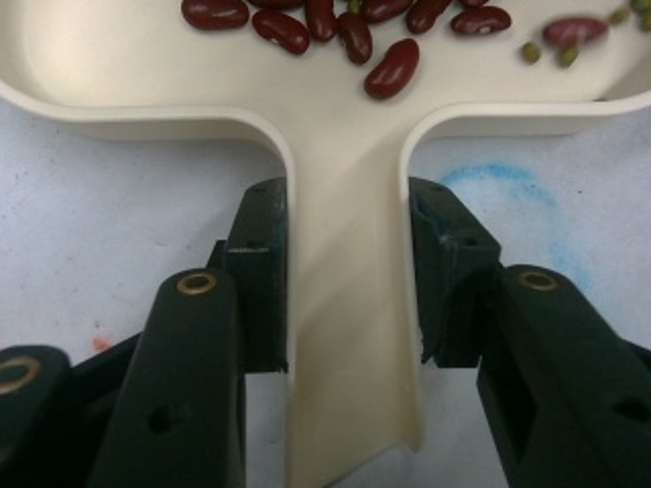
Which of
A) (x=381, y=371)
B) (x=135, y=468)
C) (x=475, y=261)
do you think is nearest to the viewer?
(x=135, y=468)

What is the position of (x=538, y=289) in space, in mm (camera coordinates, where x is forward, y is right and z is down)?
(63, 30, 6)

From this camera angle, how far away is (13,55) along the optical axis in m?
0.098

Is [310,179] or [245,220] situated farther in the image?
[310,179]

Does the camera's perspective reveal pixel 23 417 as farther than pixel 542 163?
No

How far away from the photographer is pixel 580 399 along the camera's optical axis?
45 mm

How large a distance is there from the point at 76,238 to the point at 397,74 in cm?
8.7

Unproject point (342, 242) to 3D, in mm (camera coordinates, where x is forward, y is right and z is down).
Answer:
(98, 4, 0)

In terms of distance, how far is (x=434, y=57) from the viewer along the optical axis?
10.4 cm

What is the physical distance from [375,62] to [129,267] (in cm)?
7.8

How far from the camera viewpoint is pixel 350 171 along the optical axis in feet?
0.330

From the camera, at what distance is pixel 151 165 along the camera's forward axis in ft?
0.370

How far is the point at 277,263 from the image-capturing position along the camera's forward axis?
6.7 centimetres

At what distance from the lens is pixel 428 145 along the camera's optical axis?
10.7 cm

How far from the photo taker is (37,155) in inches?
4.44

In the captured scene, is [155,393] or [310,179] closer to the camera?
[155,393]

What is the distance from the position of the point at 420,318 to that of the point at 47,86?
9.8 cm

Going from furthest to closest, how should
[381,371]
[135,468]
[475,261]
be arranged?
[381,371] → [475,261] → [135,468]

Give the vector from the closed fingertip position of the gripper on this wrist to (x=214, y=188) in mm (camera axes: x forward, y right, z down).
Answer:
(4, -32, -10)

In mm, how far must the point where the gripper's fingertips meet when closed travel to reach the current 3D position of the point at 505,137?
49

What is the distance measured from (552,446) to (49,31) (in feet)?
0.423

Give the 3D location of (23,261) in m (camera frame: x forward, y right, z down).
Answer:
(0.109, -0.075, 0.004)

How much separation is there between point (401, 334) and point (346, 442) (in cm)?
2.6

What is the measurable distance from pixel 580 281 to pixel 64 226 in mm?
130

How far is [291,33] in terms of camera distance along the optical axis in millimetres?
101

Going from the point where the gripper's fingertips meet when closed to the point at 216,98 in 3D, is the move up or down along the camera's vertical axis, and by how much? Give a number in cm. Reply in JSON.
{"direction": "up", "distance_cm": 2.9}

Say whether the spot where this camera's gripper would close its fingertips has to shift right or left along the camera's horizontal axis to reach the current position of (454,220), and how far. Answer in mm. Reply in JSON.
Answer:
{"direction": "right", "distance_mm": 18}
